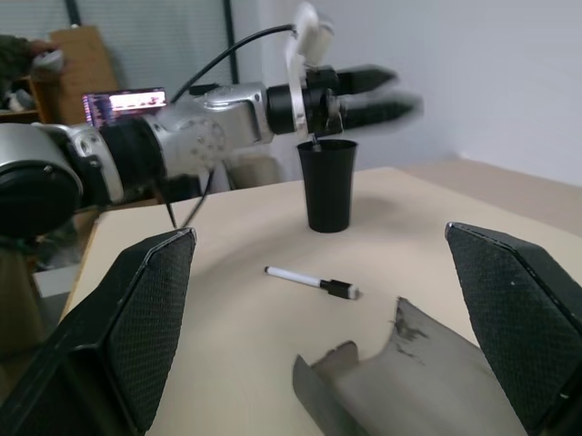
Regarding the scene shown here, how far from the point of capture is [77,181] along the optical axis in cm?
26.3

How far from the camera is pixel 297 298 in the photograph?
361 millimetres

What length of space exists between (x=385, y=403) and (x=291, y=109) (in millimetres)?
255

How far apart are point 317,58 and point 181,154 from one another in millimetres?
155

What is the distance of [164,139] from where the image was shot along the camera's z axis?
307 millimetres

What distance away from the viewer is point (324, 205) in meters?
0.48

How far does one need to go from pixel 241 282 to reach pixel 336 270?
107 mm

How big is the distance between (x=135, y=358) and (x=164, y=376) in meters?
0.01

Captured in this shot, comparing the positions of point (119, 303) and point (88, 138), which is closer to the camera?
point (119, 303)

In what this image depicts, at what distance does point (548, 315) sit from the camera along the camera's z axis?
2.47 inches

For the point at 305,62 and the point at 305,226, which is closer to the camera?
the point at 305,62

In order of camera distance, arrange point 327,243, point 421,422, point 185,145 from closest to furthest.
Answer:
point 421,422
point 185,145
point 327,243

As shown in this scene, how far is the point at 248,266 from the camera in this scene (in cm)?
42.6

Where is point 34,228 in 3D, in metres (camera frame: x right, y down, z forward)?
(-0.177, 0.009, 0.247)

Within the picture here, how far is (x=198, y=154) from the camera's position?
327mm

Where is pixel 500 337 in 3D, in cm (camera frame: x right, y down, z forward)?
(4.5, 2.6, 7.6)

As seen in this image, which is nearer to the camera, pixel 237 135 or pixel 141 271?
pixel 141 271

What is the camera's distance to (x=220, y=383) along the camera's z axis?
265 mm

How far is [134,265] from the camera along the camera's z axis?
7.1cm

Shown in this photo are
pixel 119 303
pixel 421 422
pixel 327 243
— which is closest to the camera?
pixel 119 303

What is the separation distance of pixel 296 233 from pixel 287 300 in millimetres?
153

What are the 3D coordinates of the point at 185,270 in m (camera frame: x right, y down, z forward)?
(-0.026, 0.014, 0.092)

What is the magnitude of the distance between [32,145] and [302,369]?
23.7cm
